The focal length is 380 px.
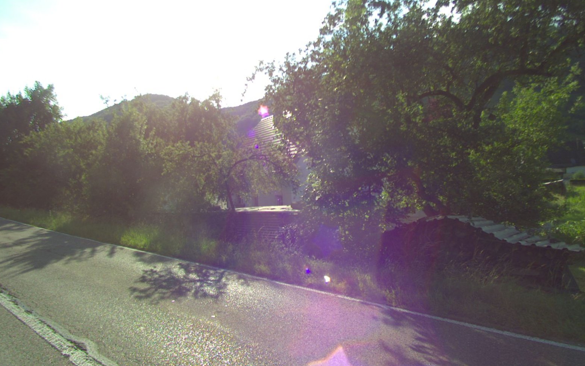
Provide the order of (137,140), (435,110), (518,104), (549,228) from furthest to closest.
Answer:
(137,140)
(518,104)
(549,228)
(435,110)

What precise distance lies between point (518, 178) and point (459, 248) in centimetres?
301

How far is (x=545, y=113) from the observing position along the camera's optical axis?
34.5 feet

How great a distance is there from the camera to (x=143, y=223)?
12144 millimetres

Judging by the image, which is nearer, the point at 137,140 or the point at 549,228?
the point at 549,228

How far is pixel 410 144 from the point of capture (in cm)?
682

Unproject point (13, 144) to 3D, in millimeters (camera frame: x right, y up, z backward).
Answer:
(-19124, 2546, -24542)

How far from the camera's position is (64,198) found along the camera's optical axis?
2117 cm

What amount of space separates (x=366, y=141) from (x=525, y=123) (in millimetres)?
5311

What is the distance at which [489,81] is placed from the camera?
10.6 m

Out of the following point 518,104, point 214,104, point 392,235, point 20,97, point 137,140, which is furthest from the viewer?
point 20,97

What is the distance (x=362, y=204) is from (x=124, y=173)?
1064cm

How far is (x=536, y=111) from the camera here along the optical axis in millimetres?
10235

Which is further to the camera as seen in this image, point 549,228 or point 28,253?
point 549,228

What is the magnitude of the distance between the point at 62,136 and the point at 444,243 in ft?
74.3

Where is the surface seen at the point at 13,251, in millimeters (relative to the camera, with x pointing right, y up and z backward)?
(-6341, -1509, -8146)

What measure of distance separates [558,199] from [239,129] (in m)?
15.5

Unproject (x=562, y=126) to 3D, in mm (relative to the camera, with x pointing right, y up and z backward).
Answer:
(6848, 1395, -10016)

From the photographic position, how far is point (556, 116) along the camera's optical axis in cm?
1039

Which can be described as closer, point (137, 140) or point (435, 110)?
point (435, 110)

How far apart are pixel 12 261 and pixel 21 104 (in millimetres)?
23663

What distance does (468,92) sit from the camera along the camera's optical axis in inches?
387

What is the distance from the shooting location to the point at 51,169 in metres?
19.7
